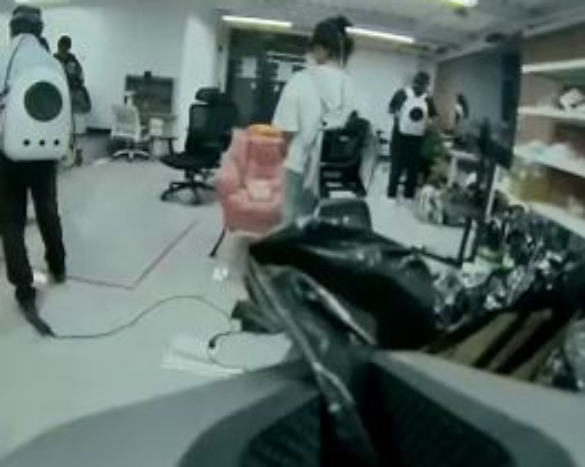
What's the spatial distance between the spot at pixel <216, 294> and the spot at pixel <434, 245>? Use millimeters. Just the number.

2098

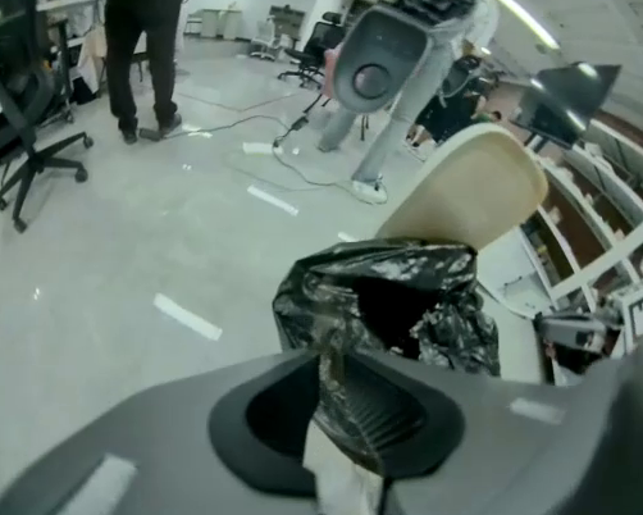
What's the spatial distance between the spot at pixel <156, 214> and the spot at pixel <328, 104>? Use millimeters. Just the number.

2375

